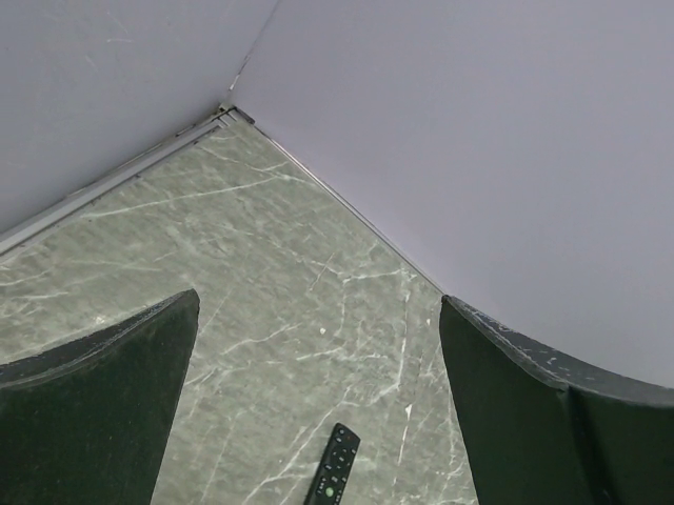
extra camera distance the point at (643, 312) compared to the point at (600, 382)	0.672 metres
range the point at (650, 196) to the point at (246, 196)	0.635 metres
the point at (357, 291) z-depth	0.687 metres
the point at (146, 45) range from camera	0.425 metres
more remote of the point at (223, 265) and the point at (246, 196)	the point at (246, 196)
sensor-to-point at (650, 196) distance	0.639 metres
